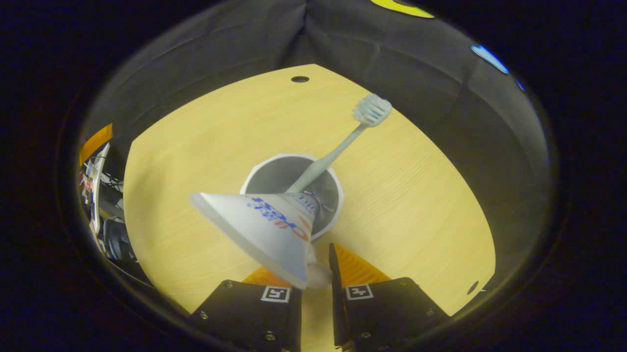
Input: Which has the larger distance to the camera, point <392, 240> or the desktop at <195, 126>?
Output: the desktop at <195, 126>
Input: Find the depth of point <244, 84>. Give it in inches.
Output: 19.5 inches
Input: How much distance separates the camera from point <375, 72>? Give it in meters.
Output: 0.412 meters
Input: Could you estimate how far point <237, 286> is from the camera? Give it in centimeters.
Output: 6.1 centimeters
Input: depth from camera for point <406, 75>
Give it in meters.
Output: 0.323 meters
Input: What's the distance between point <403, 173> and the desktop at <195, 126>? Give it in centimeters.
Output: 59.8 centimeters
